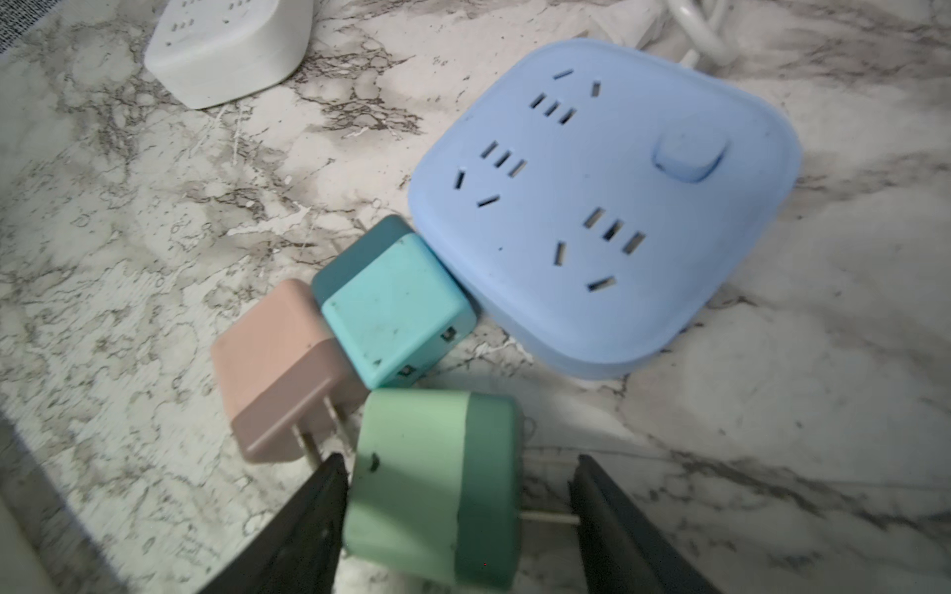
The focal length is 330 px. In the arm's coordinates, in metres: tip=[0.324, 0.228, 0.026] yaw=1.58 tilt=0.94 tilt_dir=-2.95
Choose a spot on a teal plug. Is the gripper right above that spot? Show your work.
Teal plug: at (397, 312)
Spot straight below the gripper: (457, 474)
Gap right in the picture ~ -0.016 m
Gap up in the picture ~ 0.042 m
Picture right, in the arm's axes = (cos(yaw), sin(yaw)) = (cos(1.58), sin(1.58)) = (-0.009, 1.000)
Picture up, in the arm's axes = (-sin(yaw), cos(yaw)) = (-1.000, -0.009)
Move = gap right * picture right + gap up * picture up = -0.016 * (-0.009, 1.000) + 0.042 * (-1.000, -0.009) = (-0.042, -0.016) m
New position = tip + move = (0.324, 0.228) + (-0.042, -0.016) = (0.282, 0.212) m
Length of the move = sqrt((-0.042)**2 + (-0.016)**2) = 0.045 m
Lined up (within 0.02 m)? 0.045 >= 0.02, so no
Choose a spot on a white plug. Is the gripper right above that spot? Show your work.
White plug: at (226, 48)
Spot straight below the gripper: (457, 474)
Gap right in the picture ~ -0.131 m
Gap up in the picture ~ 0.202 m
Picture right, in the arm's axes = (cos(yaw), sin(yaw)) = (cos(1.58), sin(1.58)) = (-0.009, 1.000)
Picture up, in the arm's axes = (-sin(yaw), cos(yaw)) = (-1.000, -0.009)
Move = gap right * picture right + gap up * picture up = -0.131 * (-0.009, 1.000) + 0.202 * (-1.000, -0.009) = (-0.201, -0.133) m
New position = tip + move = (0.324, 0.228) + (-0.201, -0.133) = (0.123, 0.095) m
Length of the move = sqrt((-0.201)**2 + (-0.133)**2) = 0.241 m
Lined up (within 0.02 m)? 0.241 >= 0.02, so no
